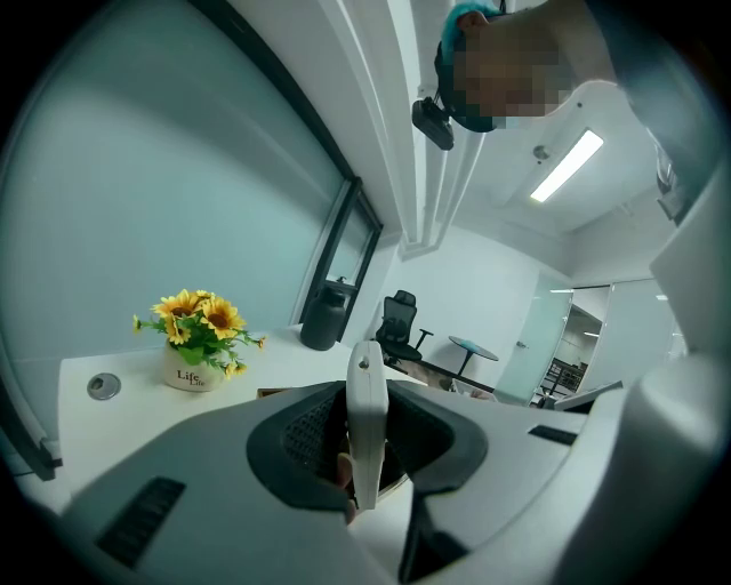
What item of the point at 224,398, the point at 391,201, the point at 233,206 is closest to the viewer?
the point at 224,398

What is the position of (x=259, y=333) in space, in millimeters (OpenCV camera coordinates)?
(-349, 132, 531)

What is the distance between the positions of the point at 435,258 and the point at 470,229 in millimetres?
833

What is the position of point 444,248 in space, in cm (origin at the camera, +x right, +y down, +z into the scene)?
(140.4, -78.5, 275.0)

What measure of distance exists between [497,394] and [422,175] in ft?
11.665

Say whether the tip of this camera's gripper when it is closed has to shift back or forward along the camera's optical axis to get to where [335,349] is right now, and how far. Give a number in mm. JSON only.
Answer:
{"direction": "forward", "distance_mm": 535}

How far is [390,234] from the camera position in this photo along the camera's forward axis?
2055 millimetres

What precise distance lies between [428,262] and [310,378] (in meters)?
2.816

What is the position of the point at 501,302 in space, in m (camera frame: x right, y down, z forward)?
(2.327, 0.133, 2.441)

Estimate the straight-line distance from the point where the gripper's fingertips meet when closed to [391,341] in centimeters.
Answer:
225.1

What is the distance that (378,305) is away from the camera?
238.7cm

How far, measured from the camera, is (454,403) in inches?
2.72

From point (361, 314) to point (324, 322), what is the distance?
1.559 meters

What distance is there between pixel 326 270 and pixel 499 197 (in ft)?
10.580

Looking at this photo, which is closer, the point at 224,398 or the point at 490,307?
the point at 224,398

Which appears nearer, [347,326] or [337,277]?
[337,277]

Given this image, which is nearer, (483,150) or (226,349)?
(226,349)

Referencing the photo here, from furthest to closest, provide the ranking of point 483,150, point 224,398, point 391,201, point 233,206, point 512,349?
point 512,349 > point 483,150 > point 391,201 > point 233,206 > point 224,398

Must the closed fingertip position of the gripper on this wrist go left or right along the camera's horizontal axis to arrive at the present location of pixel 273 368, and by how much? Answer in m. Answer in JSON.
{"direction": "left", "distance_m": 0.240}

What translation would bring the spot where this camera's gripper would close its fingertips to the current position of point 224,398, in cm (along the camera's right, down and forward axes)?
(-27.0, 14.4, 13.7)

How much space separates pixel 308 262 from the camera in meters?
1.220

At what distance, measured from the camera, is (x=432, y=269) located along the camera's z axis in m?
2.797

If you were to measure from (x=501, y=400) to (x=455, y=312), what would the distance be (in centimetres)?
190.3

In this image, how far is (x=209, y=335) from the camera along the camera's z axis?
21.8 centimetres

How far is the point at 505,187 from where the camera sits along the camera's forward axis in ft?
6.720

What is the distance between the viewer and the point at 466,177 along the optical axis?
1000 millimetres

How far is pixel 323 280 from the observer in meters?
1.280
